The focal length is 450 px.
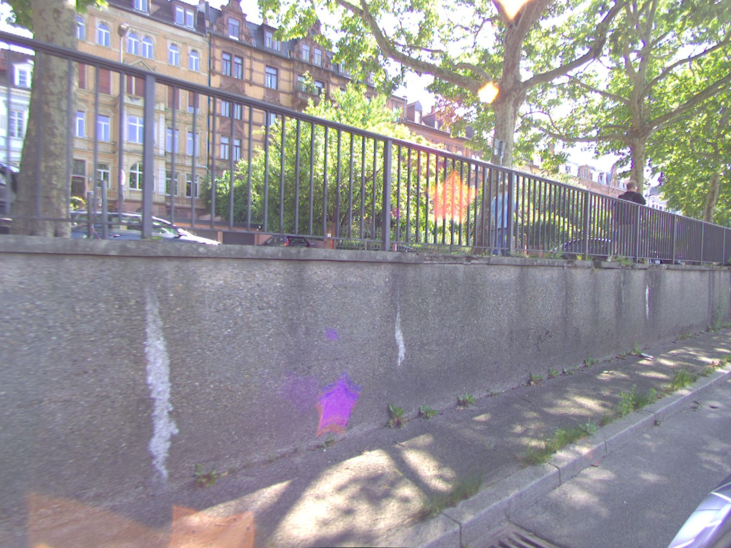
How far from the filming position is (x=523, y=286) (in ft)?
17.2

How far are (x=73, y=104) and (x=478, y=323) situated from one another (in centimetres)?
383

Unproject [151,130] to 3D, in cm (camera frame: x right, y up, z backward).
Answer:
(-129, 83, -271)

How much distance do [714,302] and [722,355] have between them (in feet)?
13.0

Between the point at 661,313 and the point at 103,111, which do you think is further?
the point at 661,313

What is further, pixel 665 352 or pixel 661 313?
pixel 661 313

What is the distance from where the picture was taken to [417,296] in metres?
4.09

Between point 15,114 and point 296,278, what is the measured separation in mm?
1811

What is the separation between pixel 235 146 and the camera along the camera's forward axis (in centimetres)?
308

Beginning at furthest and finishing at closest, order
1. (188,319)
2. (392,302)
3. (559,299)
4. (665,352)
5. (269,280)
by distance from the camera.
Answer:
(665,352), (559,299), (392,302), (269,280), (188,319)

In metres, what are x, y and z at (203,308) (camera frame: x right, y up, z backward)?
(-1.02, -0.21, -2.84)

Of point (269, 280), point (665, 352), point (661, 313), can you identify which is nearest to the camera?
point (269, 280)

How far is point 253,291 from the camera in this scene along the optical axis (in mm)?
3020

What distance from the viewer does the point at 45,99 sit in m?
2.36

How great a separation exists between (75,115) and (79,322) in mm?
1079

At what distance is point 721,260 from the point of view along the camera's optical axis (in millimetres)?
11563

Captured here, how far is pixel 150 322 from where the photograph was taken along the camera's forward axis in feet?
8.60

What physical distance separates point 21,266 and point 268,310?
1.38m

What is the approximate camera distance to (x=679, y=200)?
134 ft

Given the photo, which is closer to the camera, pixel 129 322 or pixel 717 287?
pixel 129 322

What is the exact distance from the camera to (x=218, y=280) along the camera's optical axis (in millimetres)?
2891

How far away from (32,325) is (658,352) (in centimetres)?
830

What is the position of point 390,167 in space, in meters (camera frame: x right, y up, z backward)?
(0.22, 0.91, -4.03)
